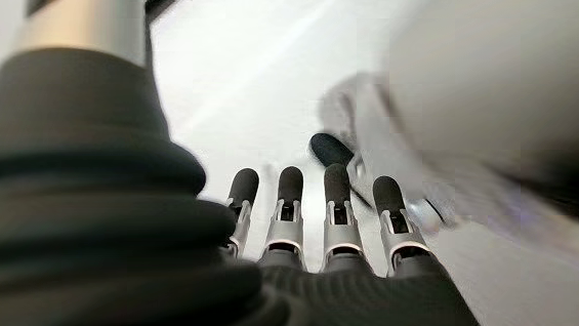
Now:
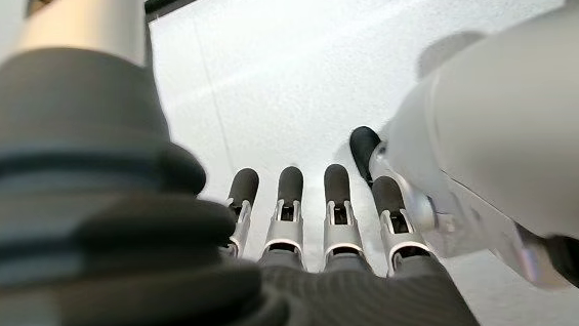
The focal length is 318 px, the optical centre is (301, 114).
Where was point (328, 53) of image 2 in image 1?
[270, 77]
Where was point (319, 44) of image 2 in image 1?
[257, 72]
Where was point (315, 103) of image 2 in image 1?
[277, 131]
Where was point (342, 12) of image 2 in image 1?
[268, 32]
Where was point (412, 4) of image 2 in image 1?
[331, 3]
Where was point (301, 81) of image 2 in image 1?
[254, 115]
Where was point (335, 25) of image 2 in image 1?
[265, 47]
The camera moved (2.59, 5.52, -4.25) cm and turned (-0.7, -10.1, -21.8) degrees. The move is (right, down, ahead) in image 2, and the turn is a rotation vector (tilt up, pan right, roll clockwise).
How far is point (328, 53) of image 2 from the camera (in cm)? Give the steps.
Same point in image 1: (270, 77)
Lens distortion: small
With the camera's turn undone = (270, 77) rotated by (0.7, 10.1, 21.8) degrees = (342, 75)
Shift in y = 75 - 53 = 22 px
Pixels from centre = 75 - 114 = -39 px
Depth = (focal length * move down - pixels from centre * move ahead) / shift = (318 * 5.52 - (-39) * (-4.25)) / 22 = (1755.36 - 165.75) / 22 = 1589.61 / 22 = 72.3 cm
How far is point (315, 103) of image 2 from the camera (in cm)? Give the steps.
Same point in image 1: (277, 131)
Lens distortion: small
With the camera's turn undone = (277, 131) rotated by (0.7, 10.1, 21.8) degrees = (328, 128)
Shift in y = 128 - 103 = 25 px
Pixels from centre = 128 - 114 = 14 px
Depth = (focal length * move down - pixels from centre * move ahead) / shift = (318 * 5.52 - 14 * (-4.25)) / 25 = (1755.36 - (-59.5)) / 25 = 1814.86 / 25 = 72.6 cm
